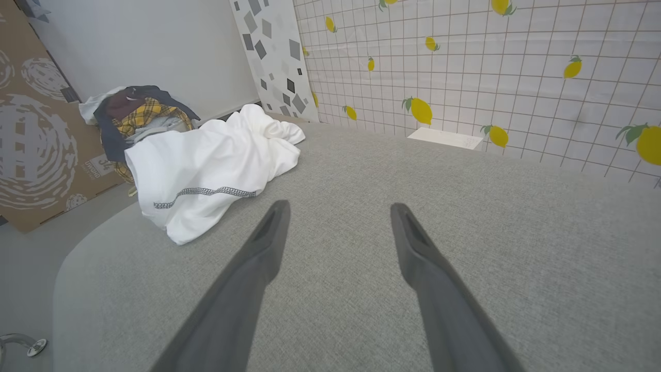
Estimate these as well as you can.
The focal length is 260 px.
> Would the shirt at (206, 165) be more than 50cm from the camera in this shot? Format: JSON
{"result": false}
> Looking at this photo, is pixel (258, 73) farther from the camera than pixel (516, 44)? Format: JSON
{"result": true}
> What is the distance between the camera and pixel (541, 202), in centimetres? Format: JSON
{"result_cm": 22.8}
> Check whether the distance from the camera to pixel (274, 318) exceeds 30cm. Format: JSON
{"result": false}
